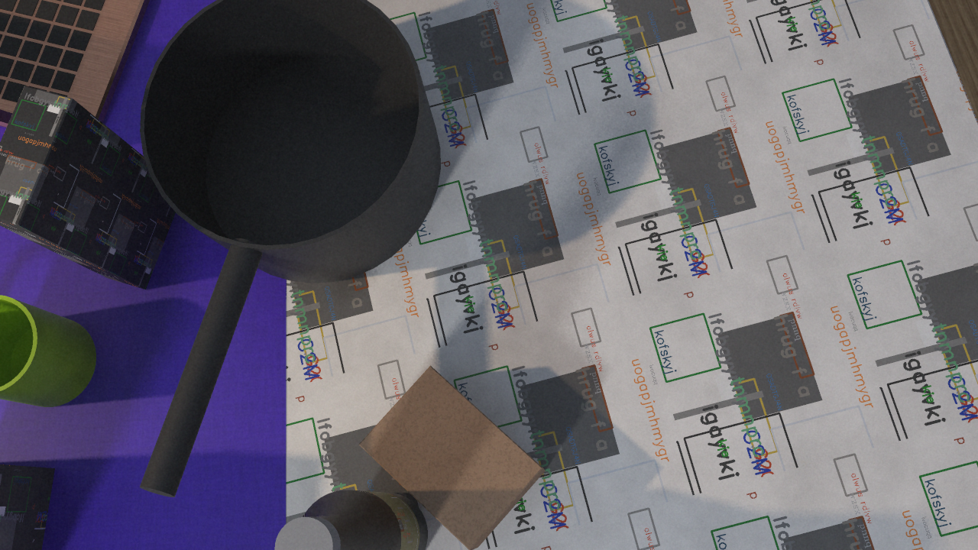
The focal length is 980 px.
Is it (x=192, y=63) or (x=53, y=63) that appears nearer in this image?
(x=192, y=63)

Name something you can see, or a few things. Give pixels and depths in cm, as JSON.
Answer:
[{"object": "pot", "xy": [283, 162], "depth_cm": 79.1}]

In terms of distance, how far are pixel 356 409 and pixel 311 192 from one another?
17.7 cm

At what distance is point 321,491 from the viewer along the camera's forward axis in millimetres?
733

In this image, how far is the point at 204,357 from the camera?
63.0cm

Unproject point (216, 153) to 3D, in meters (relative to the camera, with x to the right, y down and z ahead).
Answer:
(-0.221, -0.099, 0.798)

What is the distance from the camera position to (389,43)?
73.2cm

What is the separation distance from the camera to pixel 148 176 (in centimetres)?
73.5

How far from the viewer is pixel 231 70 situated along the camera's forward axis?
0.78 metres

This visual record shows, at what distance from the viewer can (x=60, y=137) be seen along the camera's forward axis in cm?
61.8

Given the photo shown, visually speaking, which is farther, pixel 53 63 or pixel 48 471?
pixel 53 63

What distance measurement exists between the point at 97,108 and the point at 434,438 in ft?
1.31

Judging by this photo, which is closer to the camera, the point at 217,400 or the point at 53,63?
the point at 217,400

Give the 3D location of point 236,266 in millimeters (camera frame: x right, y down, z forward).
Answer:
(-168, -6, 655)

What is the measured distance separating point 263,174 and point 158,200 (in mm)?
84

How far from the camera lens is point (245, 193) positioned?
788 mm

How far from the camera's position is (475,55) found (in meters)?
0.80

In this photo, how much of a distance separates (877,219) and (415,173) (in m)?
0.35
